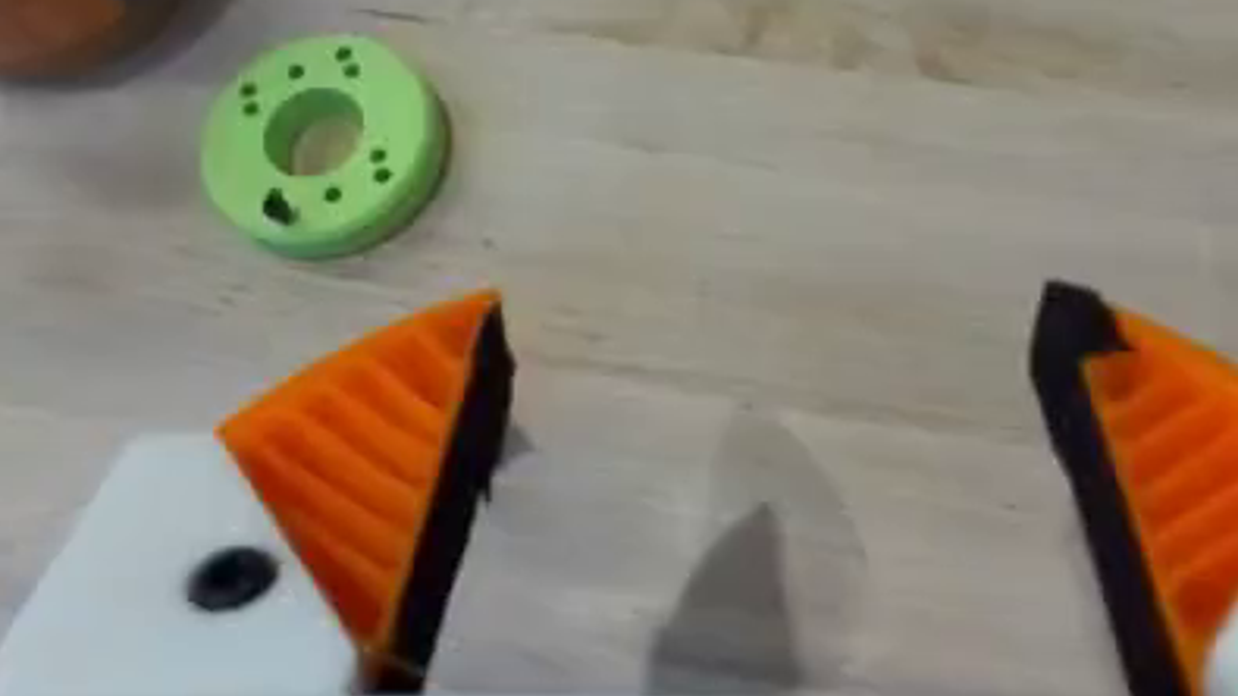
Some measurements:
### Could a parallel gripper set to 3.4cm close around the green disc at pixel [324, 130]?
nope

